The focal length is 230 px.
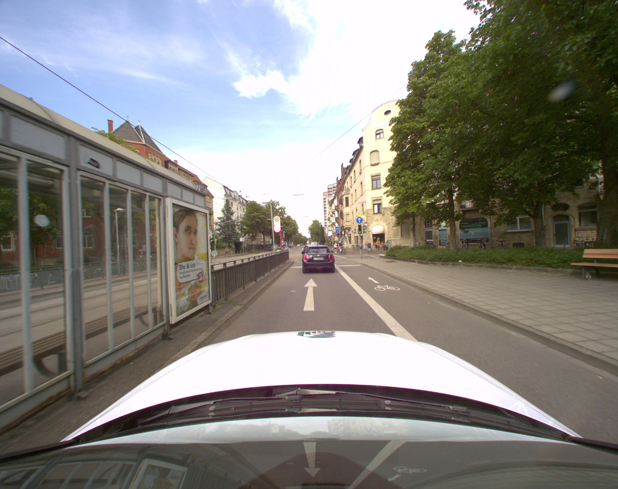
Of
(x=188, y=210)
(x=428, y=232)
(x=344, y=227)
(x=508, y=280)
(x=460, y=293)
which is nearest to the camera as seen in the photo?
(x=188, y=210)

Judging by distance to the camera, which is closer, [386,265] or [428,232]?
[386,265]

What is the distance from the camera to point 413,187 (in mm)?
13052

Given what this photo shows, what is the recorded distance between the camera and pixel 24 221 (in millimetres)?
1760

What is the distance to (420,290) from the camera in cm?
710

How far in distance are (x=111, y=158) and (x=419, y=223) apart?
31420 mm

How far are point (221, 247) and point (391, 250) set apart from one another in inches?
1426

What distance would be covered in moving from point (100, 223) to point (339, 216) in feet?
223

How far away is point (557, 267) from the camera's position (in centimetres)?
767

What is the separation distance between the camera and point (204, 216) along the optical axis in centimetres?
462

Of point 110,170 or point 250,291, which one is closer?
point 110,170

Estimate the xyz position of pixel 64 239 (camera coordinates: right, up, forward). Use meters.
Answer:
(-2.18, 0.03, 2.02)

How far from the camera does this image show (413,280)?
832 centimetres

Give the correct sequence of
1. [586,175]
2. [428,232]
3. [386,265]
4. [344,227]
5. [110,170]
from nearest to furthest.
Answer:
[110,170]
[586,175]
[386,265]
[428,232]
[344,227]

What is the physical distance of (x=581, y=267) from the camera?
23.5 feet

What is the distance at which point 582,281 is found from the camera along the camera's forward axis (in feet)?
20.4

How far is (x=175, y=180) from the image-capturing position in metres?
3.70

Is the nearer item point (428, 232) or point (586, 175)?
point (586, 175)

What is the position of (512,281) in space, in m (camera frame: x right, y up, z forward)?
(5.91, -1.12, 6.87)

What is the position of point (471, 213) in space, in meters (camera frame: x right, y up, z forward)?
(17.70, 3.23, 25.86)

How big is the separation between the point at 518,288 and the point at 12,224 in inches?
345

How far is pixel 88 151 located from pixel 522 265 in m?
12.0

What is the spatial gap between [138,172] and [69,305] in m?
1.64
